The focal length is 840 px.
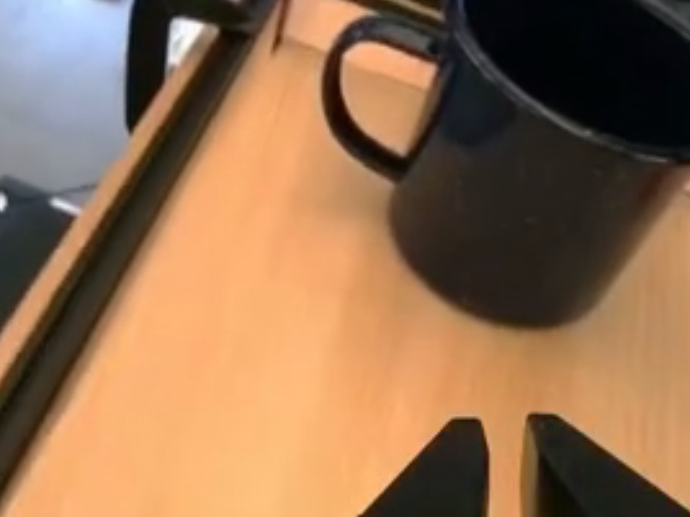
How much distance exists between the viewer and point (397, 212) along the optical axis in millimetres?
296

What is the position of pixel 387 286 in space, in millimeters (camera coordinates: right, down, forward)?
(15, 10, 286)

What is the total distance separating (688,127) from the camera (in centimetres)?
27.0

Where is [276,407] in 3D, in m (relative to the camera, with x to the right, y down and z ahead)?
(-0.019, 0.044, 0.244)

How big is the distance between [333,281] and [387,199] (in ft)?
0.16

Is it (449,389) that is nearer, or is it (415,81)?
(449,389)

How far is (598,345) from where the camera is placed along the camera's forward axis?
29.3 centimetres

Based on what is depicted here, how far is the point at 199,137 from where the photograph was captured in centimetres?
52.5

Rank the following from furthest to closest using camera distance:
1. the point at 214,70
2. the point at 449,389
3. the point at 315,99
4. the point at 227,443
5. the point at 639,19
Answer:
the point at 214,70 > the point at 315,99 > the point at 639,19 > the point at 449,389 > the point at 227,443

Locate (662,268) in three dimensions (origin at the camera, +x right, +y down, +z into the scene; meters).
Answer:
(0.130, 0.004, 0.330)

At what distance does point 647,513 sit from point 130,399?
18.5cm

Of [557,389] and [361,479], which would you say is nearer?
[361,479]

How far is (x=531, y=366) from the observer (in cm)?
27.8

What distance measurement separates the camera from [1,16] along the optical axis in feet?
6.18

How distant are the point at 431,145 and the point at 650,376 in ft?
0.38

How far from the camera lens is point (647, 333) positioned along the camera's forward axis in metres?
0.30

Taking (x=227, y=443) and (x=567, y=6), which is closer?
(x=227, y=443)

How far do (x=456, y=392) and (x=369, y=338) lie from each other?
0.109 ft

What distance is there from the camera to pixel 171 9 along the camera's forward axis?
57.4 centimetres

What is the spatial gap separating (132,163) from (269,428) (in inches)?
11.03

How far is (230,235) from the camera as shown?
28.5cm

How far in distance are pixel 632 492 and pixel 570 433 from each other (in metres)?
0.02

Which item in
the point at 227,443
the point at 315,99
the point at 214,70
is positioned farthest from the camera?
the point at 214,70
